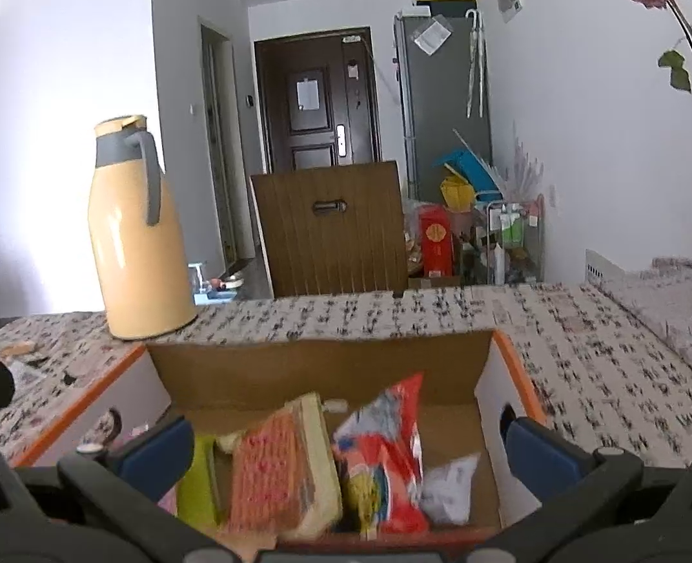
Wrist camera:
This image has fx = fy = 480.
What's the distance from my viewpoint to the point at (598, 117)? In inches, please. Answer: 50.7 inches
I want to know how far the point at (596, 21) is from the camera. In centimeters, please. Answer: 114.5 centimeters
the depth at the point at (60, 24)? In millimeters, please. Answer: 2404 millimeters
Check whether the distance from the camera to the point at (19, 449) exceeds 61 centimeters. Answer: no
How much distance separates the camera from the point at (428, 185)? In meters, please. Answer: 3.039 meters
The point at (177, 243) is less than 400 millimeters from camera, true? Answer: no
